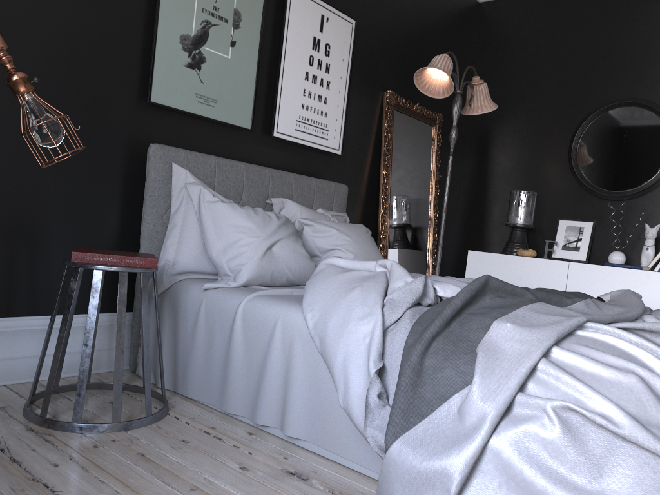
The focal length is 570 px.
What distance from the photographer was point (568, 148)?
548cm

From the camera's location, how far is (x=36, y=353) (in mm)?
2901

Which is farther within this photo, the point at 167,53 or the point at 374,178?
the point at 374,178

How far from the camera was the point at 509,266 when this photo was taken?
5.14 m

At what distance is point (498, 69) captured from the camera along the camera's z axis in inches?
234

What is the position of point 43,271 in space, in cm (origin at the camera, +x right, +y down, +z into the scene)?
(-146, 6, 290)

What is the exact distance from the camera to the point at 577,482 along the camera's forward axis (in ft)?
4.91

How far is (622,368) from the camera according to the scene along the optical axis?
1.70 meters

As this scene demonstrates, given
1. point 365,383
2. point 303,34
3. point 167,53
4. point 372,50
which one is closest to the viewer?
point 365,383

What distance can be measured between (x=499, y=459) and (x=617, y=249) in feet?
13.9

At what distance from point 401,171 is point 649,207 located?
2.20 meters

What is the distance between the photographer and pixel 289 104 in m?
4.03

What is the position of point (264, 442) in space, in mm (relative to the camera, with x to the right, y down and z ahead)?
(-277, 776, 2416)

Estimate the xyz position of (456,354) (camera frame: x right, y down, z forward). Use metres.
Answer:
(0.42, 0.31, 1.87)

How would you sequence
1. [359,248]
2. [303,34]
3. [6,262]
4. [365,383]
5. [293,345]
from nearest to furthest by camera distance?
[365,383] → [293,345] → [6,262] → [359,248] → [303,34]

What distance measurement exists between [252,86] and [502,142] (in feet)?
10.3

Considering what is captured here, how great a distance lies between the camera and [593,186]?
208 inches

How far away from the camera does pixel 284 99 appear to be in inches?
157

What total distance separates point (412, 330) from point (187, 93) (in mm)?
2153

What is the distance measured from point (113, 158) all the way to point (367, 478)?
214 cm

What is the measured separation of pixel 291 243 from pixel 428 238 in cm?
270

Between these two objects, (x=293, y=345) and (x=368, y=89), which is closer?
(x=293, y=345)

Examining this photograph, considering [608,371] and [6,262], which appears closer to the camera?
[608,371]
